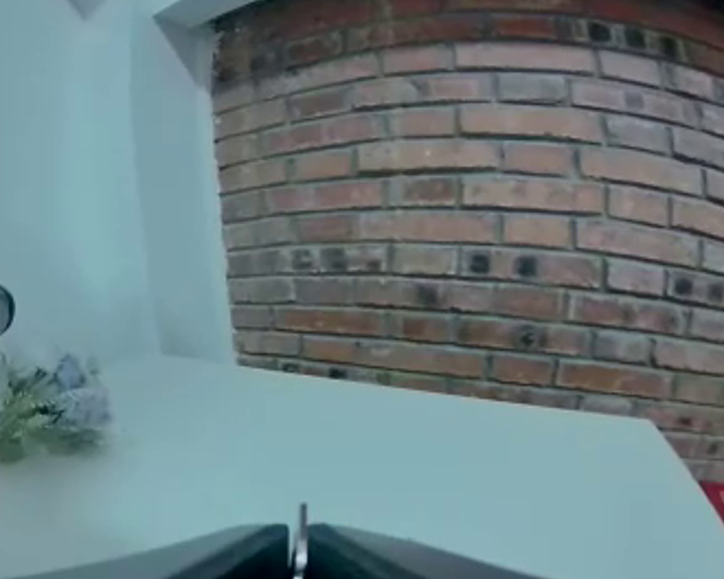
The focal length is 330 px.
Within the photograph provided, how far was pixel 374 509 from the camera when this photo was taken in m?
0.219

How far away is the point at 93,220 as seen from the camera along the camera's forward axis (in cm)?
51.7

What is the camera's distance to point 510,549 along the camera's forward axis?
7.26 inches

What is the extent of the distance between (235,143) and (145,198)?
0.767ft

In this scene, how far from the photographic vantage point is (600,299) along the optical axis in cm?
53.5

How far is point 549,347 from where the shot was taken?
0.565 metres

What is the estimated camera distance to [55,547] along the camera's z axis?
132mm

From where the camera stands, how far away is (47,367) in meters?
0.227

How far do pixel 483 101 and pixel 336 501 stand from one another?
0.618 metres

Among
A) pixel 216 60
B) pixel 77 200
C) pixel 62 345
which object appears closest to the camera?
pixel 62 345

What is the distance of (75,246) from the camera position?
49.2 cm

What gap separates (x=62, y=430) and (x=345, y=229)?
540 mm

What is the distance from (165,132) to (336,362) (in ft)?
1.859

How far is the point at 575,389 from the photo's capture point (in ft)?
1.832

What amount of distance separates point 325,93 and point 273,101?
0.109 m

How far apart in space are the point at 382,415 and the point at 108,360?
0.519 meters

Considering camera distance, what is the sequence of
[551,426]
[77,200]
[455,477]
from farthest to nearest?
1. [77,200]
2. [551,426]
3. [455,477]

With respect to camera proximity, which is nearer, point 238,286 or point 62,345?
point 62,345

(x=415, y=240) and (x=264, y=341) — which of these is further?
(x=264, y=341)

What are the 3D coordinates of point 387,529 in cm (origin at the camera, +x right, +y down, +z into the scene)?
(2.5, 17.0, 20.1)

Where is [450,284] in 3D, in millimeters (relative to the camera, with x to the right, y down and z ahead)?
(156, -12, 594)

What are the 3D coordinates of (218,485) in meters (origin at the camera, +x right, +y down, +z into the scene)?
(-0.119, 0.166, 0.230)

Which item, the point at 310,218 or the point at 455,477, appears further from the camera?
the point at 310,218
